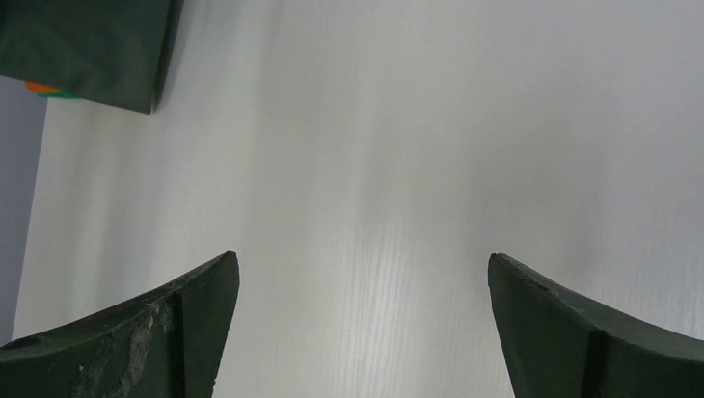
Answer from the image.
Query: what is distance between the dark cloth at (80, 39) and pixel (99, 262)
A rough figure will do. Don't use digits.
Result: twenty-six centimetres
Query: Could you estimate how far pixel (92, 334) is from the camera? A rough figure will do. Don't use digits.
Result: eight centimetres
Query: More than 20 centimetres between the camera and pixel (99, 262)? Return a boolean.
Result: true
Query: what depth is the dark cloth at (80, 39) at
A rough figure will do. Don't use digits.
Result: forty-four centimetres
Query: I'm trying to tell which is farther from the camera, pixel (297, 383) or pixel (66, 357).
Result: pixel (297, 383)
Query: Could you figure out which of pixel (255, 266) and pixel (661, 77) is farther away?
Result: pixel (255, 266)
Query: How far off is pixel (661, 77) from pixel (297, 383)? A rough figure will do. Don't use digits.
Result: thirty-two centimetres
